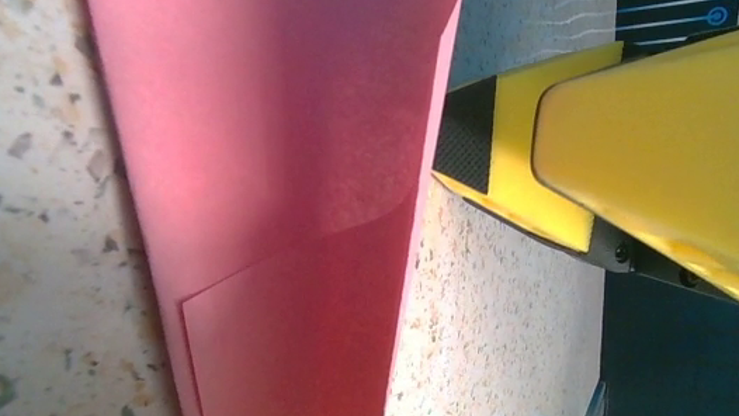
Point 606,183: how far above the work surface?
5.3cm
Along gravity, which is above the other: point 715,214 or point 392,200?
Point 715,214
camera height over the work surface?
6.2cm
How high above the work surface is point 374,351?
1.7cm
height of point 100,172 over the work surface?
0.0cm
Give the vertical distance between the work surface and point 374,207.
1.7cm
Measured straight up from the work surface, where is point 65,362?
0.0cm
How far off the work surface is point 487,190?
1.9cm
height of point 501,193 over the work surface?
2.2cm
